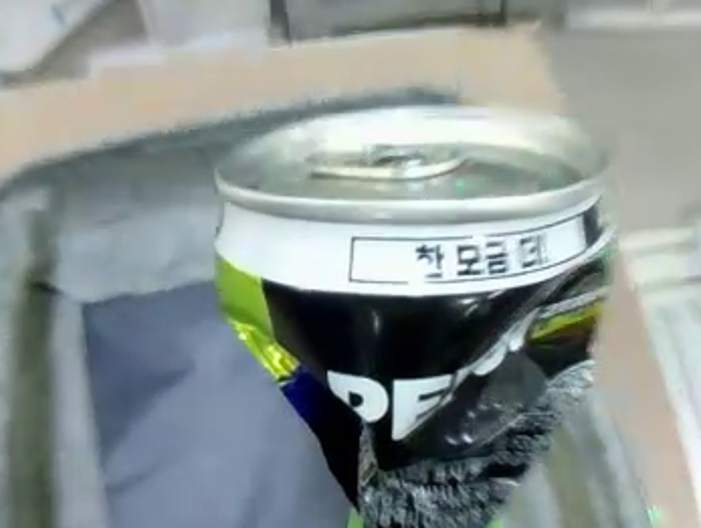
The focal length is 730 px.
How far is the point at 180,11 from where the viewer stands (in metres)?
1.530

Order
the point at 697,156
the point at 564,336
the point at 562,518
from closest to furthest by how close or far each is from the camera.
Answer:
the point at 564,336 < the point at 562,518 < the point at 697,156

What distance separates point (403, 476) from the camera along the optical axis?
96 mm

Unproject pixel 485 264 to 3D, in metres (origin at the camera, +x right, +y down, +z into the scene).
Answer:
(0.016, 0.000, 0.087)

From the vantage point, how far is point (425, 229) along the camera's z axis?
8.7 centimetres

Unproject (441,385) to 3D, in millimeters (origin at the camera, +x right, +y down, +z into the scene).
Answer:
(12, 15, 91)

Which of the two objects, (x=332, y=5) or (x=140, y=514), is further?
(x=332, y=5)

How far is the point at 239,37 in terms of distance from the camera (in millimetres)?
1625

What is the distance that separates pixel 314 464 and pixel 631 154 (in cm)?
133.9

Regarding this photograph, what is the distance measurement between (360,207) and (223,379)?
23.7 cm

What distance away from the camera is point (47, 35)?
1573 millimetres

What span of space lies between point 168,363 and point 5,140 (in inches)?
7.20

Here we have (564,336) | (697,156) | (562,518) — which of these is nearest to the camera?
(564,336)

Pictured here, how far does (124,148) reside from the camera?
294 millimetres

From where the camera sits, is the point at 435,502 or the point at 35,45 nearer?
the point at 435,502

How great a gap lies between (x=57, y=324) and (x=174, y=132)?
0.103 metres

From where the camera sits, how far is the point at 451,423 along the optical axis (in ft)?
0.307

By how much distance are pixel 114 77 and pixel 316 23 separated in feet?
3.938

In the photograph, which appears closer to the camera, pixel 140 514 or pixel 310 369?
pixel 310 369

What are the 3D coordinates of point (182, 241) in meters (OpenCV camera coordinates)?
(-0.077, -0.011, 0.331)

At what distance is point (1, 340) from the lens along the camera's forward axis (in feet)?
0.837

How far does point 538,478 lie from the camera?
11.47 inches

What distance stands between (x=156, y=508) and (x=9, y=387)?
0.263ft
